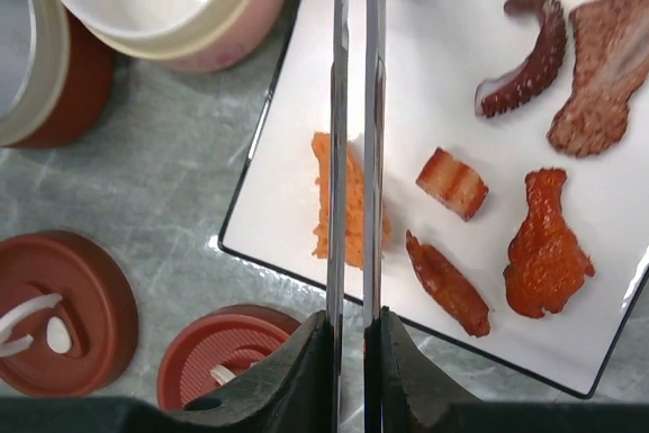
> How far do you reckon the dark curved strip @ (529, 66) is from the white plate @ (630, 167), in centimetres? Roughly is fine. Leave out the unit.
7
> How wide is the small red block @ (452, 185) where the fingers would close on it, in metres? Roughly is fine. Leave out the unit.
0.02
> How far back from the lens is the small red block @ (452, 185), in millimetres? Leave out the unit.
217
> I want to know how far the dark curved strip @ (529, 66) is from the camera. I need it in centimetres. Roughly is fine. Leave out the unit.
21
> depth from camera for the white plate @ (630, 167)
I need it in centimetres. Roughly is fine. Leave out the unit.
21
